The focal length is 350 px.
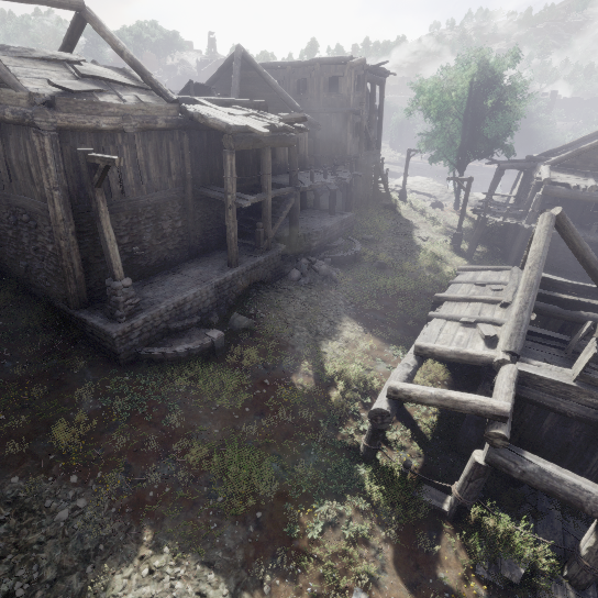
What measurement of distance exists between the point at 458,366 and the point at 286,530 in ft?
29.3

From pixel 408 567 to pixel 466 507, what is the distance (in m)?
1.83

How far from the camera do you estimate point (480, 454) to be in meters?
7.75

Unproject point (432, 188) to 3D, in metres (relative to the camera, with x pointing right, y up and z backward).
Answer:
(15.81, 13.11, -41.60)

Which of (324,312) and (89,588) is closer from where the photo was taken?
(89,588)

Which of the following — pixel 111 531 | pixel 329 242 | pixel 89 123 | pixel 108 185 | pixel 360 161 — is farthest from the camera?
pixel 360 161

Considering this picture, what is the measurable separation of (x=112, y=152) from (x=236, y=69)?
37.7 feet

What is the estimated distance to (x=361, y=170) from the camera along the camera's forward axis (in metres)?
26.4

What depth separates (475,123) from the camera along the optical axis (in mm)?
30060

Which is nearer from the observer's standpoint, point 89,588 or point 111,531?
point 89,588

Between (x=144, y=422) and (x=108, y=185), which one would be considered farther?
(x=108, y=185)

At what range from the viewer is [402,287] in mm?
17903

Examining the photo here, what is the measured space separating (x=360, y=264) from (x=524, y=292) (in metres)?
10.2

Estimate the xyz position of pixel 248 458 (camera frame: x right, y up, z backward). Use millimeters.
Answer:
(-1253, -3993, -8852)

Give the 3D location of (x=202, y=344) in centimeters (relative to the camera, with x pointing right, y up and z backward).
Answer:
(-303, -143, -1107)

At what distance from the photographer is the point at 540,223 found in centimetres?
1102

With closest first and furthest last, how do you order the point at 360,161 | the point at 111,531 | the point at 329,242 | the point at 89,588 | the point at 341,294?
the point at 89,588 → the point at 111,531 → the point at 341,294 → the point at 329,242 → the point at 360,161

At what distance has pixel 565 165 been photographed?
21.5 metres

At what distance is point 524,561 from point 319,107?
25.0 m

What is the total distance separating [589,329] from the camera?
30.7ft

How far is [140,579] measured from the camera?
6.46 metres

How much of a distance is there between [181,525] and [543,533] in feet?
26.1

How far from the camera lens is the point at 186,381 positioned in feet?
34.5
